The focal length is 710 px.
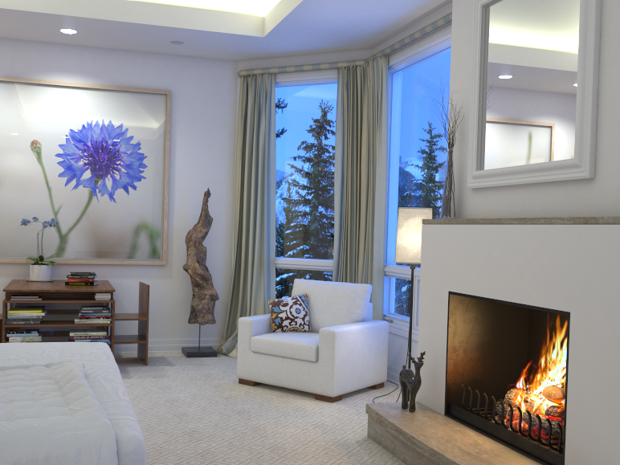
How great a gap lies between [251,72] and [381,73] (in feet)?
4.02

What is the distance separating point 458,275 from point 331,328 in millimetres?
1201

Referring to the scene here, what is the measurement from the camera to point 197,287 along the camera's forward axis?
5.85m

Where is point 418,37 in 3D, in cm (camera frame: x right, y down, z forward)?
(71, -129, 478)

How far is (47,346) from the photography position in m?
3.06

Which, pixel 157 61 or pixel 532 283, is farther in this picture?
pixel 157 61

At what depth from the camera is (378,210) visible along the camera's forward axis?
5.33m

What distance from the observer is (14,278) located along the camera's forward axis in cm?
556

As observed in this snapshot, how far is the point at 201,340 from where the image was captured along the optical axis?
19.9 ft

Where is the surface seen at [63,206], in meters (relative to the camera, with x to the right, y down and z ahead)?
(-2.00, -0.21, 5.67)

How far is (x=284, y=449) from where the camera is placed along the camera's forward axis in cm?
340

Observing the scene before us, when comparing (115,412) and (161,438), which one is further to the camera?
(161,438)

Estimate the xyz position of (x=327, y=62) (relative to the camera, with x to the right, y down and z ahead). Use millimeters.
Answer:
(138, -1380, 5806)

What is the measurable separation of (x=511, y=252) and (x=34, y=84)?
4176mm

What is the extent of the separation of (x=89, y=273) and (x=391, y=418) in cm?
279

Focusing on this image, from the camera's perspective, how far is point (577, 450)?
2.61 meters

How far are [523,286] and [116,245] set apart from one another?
12.4 feet

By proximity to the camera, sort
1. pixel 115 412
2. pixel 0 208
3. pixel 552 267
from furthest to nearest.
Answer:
pixel 0 208 > pixel 552 267 > pixel 115 412

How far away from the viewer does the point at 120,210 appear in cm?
582

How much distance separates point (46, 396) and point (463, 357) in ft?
6.97

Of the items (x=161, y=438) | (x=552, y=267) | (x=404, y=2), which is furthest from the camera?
(x=404, y=2)

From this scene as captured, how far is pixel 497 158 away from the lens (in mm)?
3302

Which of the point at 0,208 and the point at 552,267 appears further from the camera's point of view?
the point at 0,208
